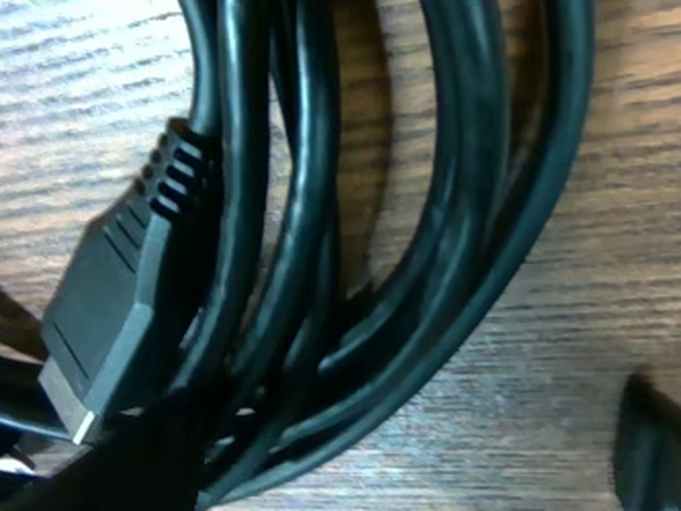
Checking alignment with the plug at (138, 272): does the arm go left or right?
Left.
